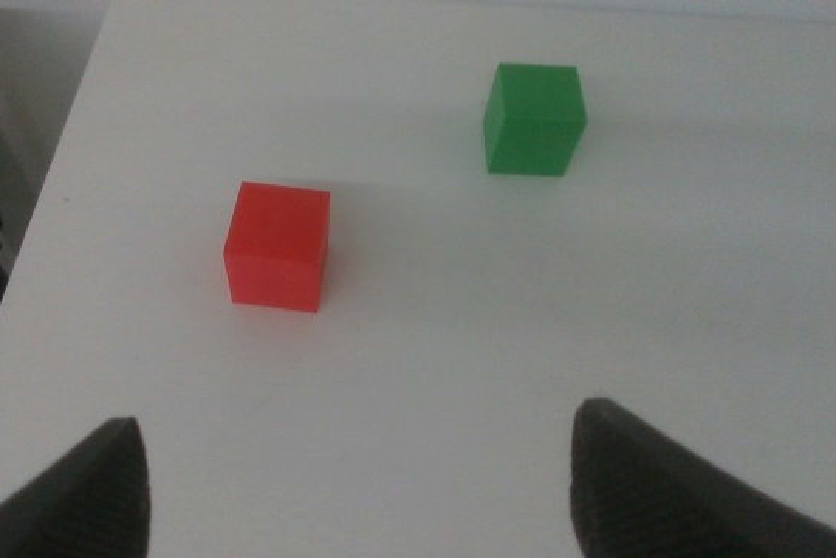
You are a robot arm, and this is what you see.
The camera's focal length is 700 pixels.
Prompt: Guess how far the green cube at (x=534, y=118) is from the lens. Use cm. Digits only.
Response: 43.0

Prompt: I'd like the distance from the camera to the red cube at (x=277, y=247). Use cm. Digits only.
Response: 36.9

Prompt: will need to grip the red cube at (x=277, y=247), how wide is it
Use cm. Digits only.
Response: 5.3

